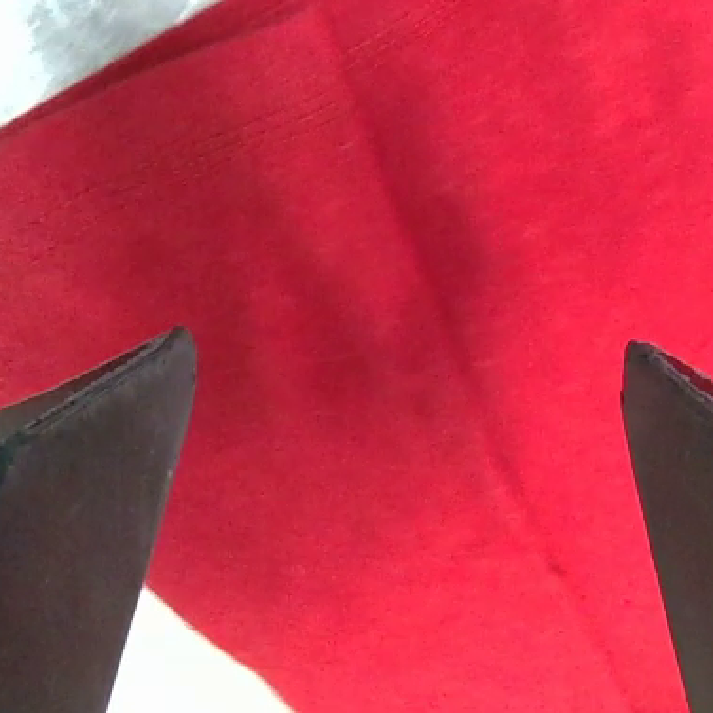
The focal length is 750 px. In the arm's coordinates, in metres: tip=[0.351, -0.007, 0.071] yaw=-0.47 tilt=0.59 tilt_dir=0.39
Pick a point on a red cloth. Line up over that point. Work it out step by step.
Red cloth: at (685, 80)
Where the gripper would land: (325, 244)
Offset right in the picture ≈ 0.109 m
Offset up in the picture ≈ 0.036 m
Picture right, in the arm's axes = (cos(yaw), sin(yaw)) = (cos(-0.47), sin(-0.47)) = (0.892, -0.453)
Picture up, in the arm's axes = (-sin(yaw), cos(yaw)) = (0.453, 0.892)
Move = offset right · picture right + offset up · picture up = 0.109 · (0.892, -0.453) + 0.036 · (0.453, 0.892) = (0.114, -0.017) m
Target = tip + move = (0.351, -0.007) + (0.114, -0.017) = (0.465, -0.024) m
Length of the move = √(0.114² + (-0.017)²) = 0.115 m
Lined up before moving (within 0.02 m)? 0.115 ≥ 0.02, so no
